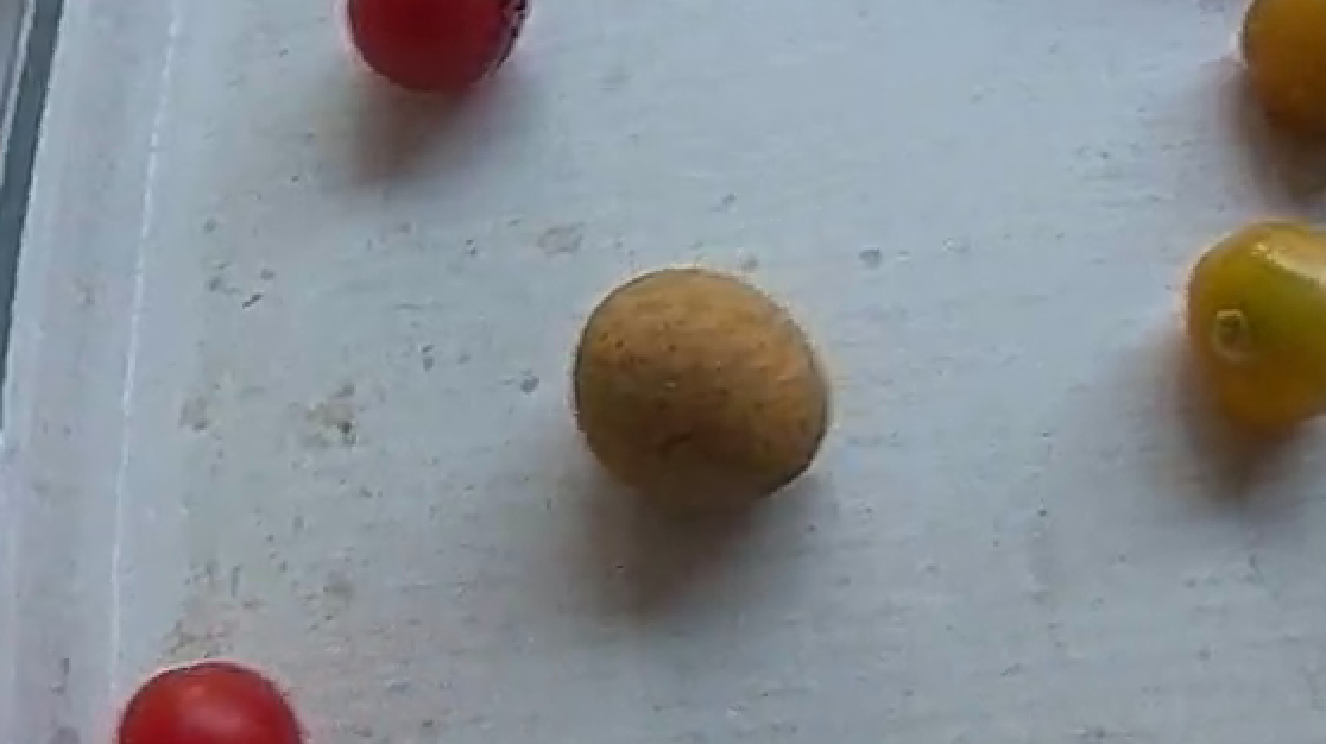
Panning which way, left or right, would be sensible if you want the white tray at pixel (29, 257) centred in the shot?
left
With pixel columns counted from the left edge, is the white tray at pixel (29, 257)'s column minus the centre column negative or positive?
negative
